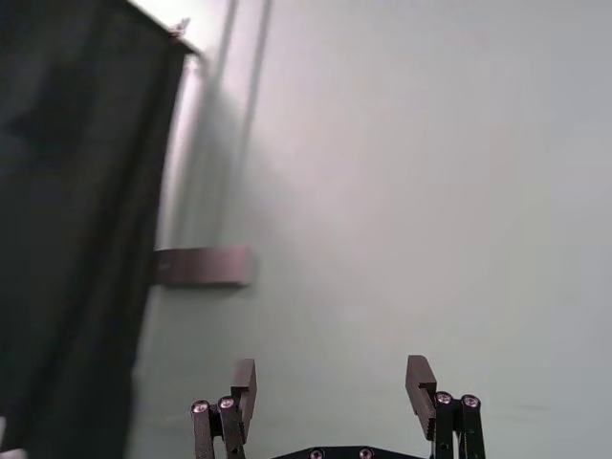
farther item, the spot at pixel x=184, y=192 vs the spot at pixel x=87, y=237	the spot at pixel x=184, y=192
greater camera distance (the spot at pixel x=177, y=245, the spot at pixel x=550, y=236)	the spot at pixel x=177, y=245
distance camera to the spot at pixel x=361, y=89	87.7 centimeters
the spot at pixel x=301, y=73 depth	96.7 centimeters
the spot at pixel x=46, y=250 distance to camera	78.8 centimeters
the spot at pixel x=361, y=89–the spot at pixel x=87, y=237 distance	71.3 centimeters
